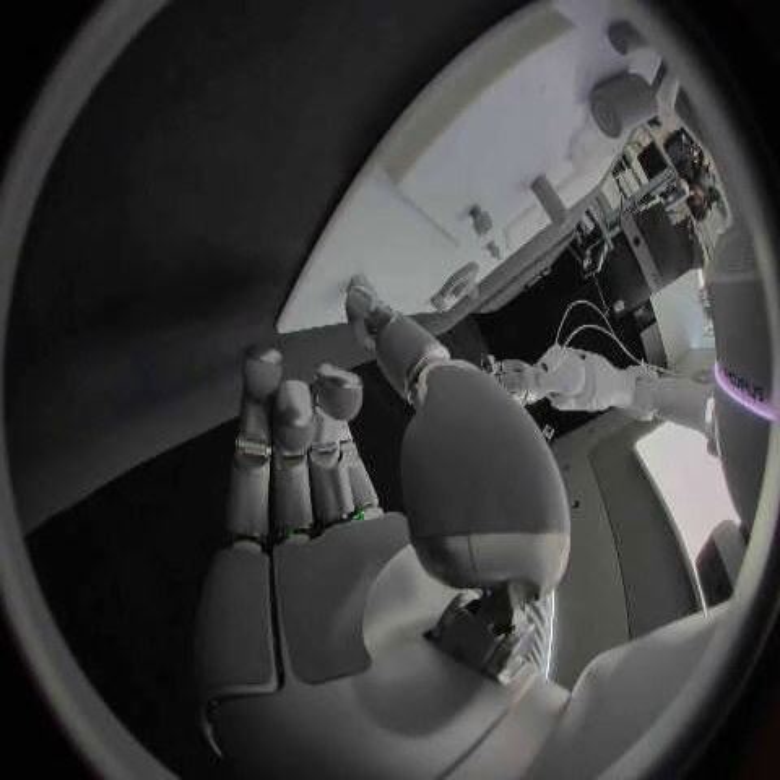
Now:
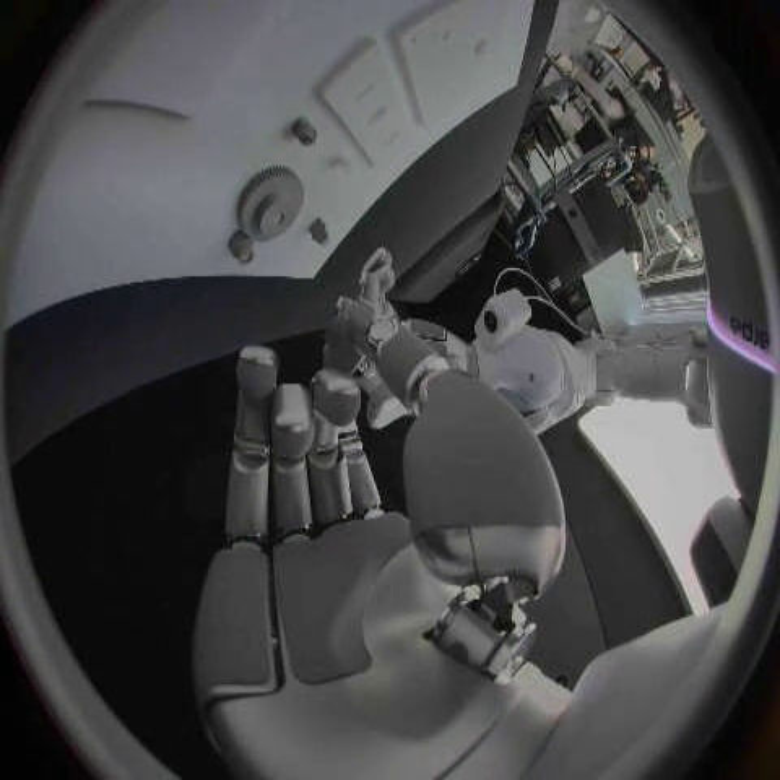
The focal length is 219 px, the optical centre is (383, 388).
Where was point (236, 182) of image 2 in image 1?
[454, 270]
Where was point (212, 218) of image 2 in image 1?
[434, 286]
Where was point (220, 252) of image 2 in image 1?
[424, 301]
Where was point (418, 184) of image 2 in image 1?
[524, 248]
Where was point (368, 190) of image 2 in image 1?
[499, 260]
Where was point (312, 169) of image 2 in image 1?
[483, 259]
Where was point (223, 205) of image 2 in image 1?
[442, 280]
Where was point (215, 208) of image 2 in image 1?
[439, 282]
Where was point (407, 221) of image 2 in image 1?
[508, 267]
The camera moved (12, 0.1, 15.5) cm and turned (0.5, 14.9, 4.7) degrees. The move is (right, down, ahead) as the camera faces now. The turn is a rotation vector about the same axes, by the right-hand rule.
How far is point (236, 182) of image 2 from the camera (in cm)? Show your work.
In image 1: (454, 270)
Lens distortion: too large to triangulate
Depth by eye ≈ 11.2 cm
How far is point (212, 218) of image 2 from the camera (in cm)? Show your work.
In image 1: (434, 286)
Lens distortion: too large to triangulate
Depth by eye ≈ 11.9 cm
